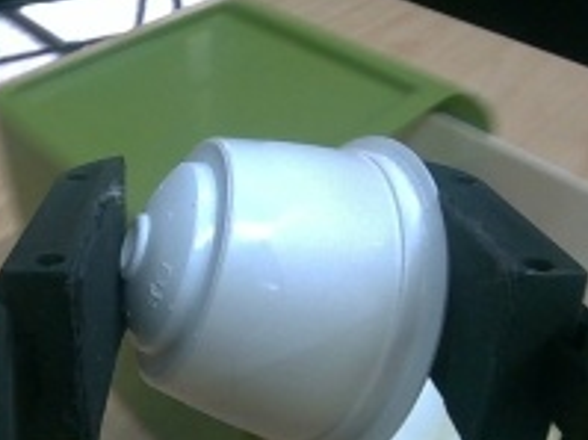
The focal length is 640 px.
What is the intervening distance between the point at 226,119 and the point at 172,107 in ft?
0.072

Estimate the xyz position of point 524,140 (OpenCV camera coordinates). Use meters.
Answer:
(0.157, -0.056, 0.468)

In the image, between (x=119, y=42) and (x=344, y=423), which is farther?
(x=119, y=42)

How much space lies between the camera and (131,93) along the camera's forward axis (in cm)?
24.7

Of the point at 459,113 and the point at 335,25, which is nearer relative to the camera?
the point at 459,113

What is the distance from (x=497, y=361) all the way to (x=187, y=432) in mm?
190

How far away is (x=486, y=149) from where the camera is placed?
0.849 ft

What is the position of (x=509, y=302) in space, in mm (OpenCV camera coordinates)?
(23, 9, 74)

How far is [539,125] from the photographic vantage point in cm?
48.4

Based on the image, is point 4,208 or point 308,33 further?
point 4,208

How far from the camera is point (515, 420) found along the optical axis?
79 mm

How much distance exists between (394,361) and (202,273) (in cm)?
2.5

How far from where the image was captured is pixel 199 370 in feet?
0.247

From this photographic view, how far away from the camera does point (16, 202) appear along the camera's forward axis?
26.2 cm

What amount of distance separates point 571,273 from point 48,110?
0.678ft

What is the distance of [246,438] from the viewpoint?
0.211m

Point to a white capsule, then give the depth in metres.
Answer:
[285,282], 0.075 metres

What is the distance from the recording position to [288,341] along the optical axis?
0.245 feet
